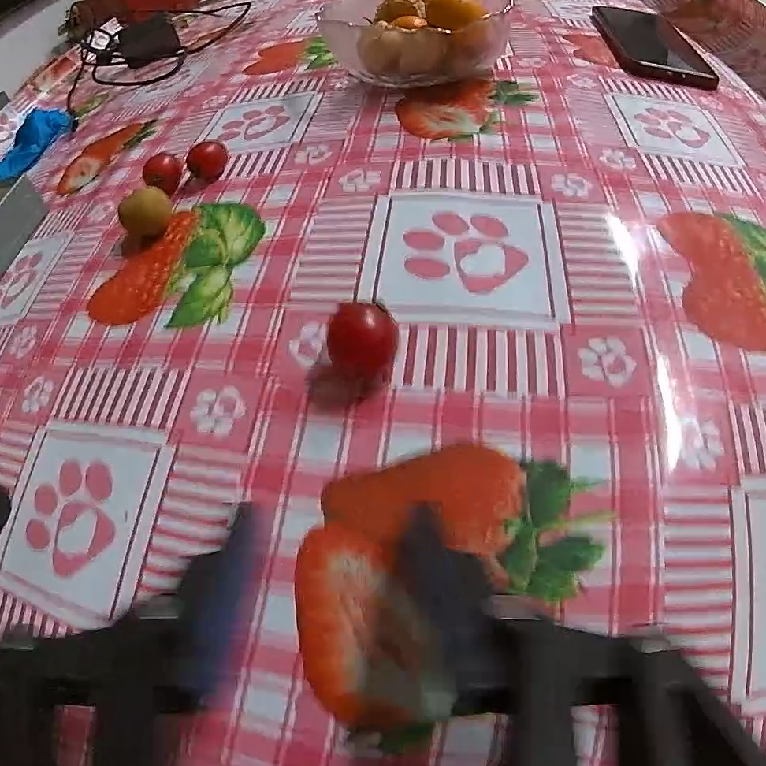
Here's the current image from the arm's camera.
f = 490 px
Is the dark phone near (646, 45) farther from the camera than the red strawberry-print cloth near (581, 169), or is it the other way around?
The dark phone, I'd say.

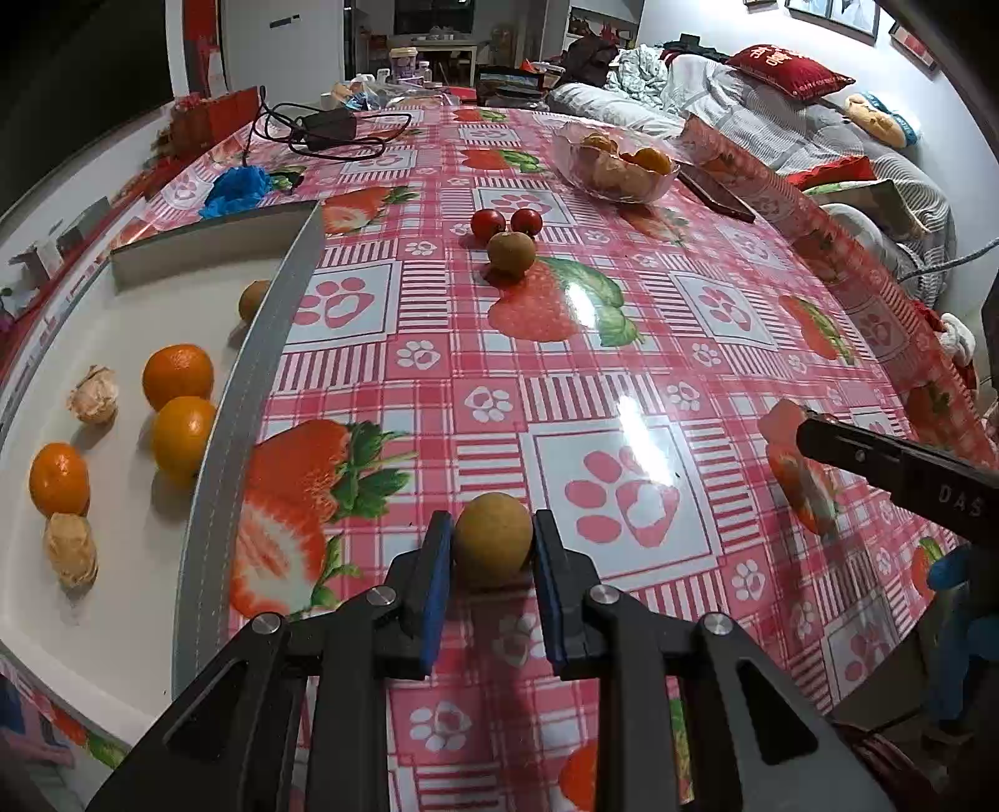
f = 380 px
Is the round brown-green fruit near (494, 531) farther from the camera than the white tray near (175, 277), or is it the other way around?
The white tray, I'd say.

